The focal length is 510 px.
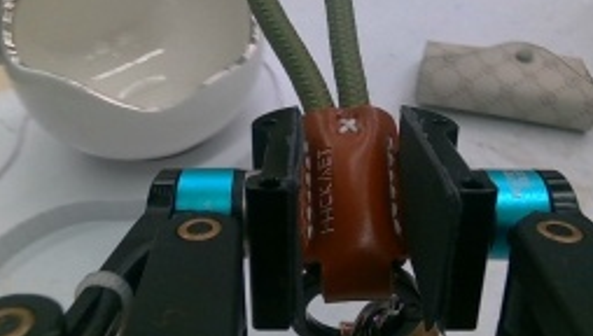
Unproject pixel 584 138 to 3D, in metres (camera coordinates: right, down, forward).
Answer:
(0.178, -0.018, 0.308)

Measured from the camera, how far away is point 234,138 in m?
0.31

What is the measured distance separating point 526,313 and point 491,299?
0.576ft

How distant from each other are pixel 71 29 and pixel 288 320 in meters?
0.27

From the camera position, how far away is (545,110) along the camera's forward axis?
304 mm

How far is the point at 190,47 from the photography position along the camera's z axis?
1.062ft

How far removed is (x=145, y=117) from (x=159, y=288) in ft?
0.62

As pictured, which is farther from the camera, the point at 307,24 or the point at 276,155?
the point at 307,24

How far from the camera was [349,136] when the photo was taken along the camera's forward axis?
0.349ft

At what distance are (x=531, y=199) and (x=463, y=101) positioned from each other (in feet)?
0.81

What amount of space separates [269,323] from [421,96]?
0.26 metres

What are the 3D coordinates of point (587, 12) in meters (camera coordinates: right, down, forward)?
(0.245, -0.131, 0.415)

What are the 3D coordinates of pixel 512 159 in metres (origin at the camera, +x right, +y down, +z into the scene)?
(0.129, -0.005, 0.299)

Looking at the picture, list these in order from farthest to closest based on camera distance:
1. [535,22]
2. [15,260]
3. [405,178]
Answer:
[535,22] → [15,260] → [405,178]

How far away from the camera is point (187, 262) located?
0.225 feet

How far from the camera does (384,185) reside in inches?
4.00

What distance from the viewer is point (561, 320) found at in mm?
59

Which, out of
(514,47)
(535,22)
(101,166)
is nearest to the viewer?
(101,166)

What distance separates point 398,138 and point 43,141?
27.3 cm

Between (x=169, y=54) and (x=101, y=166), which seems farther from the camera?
(x=169, y=54)

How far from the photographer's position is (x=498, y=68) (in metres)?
0.31

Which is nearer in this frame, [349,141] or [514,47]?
[349,141]

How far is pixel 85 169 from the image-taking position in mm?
296
